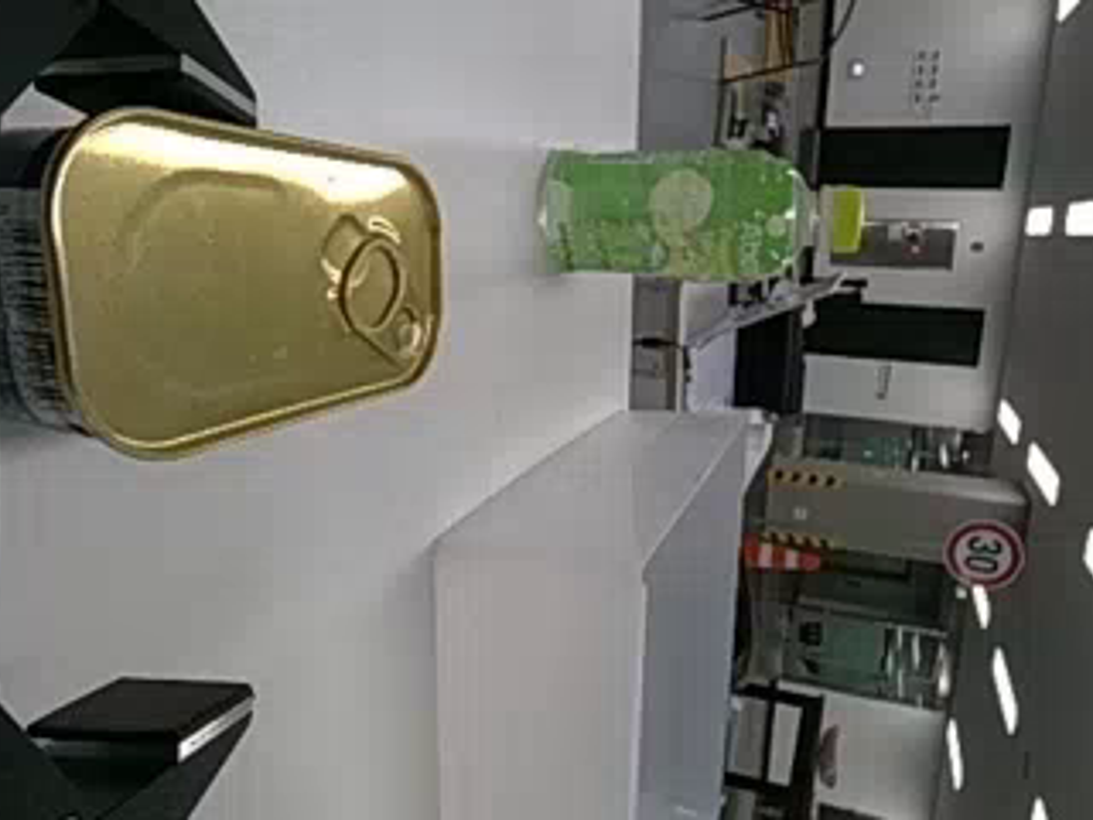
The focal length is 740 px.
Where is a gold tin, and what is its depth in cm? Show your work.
Location: (244, 278)
Edge pixels: (236, 129), (249, 433)
Size in the image = √((249 − 236)² + (433 − 129)²) = 304 px
Actual size ≈ 5.7 cm
Depth = focal length × actual size ÷ size in the image = 740 × 5.7 ÷ 304 = 13.9 cm
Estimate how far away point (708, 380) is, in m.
1.304
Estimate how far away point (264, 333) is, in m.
0.144
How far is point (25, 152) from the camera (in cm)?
10.9
